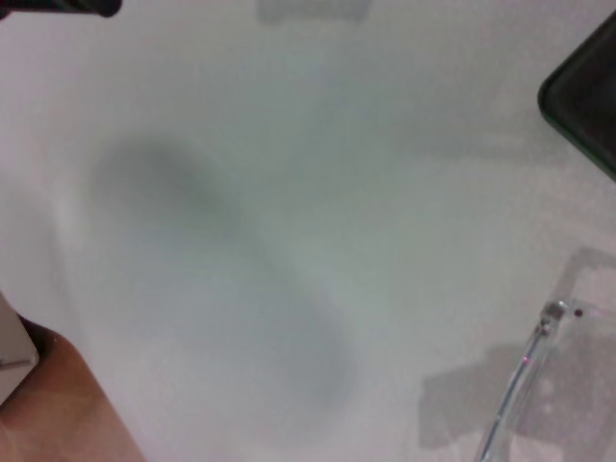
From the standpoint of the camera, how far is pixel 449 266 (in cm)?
23.3

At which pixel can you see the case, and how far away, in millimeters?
(587, 107), 202 millimeters

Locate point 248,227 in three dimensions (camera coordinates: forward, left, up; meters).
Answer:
(0.274, 0.031, 0.003)

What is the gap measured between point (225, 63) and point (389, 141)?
9.6 centimetres

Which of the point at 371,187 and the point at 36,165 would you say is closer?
the point at 371,187

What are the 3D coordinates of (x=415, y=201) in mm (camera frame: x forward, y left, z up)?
(240, -42, 13)

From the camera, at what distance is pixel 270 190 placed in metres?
0.270

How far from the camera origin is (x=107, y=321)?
1.014 ft

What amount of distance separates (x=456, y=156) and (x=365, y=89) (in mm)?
51

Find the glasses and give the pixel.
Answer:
[552, 314]

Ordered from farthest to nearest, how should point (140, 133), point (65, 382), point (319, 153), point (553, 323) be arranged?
1. point (65, 382)
2. point (140, 133)
3. point (319, 153)
4. point (553, 323)

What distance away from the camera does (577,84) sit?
20.4 cm

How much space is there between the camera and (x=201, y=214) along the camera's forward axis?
0.941 feet

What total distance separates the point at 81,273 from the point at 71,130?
0.263 feet

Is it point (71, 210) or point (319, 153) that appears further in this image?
point (71, 210)

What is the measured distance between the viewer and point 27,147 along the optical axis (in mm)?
341

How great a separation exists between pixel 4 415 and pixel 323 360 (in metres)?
1.390

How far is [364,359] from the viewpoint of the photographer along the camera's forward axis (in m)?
0.246

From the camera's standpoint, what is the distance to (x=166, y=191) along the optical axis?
297 millimetres
